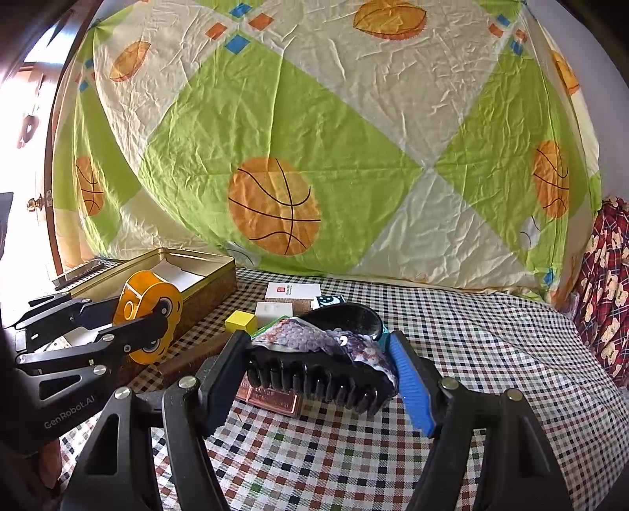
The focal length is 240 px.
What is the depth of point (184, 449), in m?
0.043
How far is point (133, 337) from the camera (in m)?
0.107
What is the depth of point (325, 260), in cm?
39.3
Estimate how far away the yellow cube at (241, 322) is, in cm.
26.9
